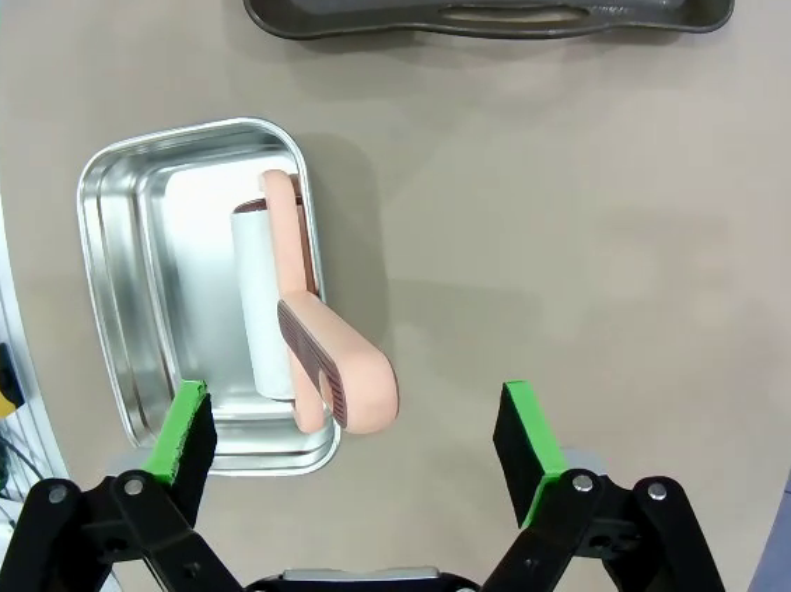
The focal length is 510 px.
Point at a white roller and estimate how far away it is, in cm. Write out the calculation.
Position in the image: (255, 262)
Endpoints: (247, 212), (274, 399)
Size in pixels = √((274 - 247)² + (399 - 212)²) = 189 px
True size ≈ 9.8 cm
Distance = focal length · true size / size in pixels = 510 · 9.8 / 189 = 26.4 cm
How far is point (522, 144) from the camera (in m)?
0.270
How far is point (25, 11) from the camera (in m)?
0.278
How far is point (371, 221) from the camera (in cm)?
28.5
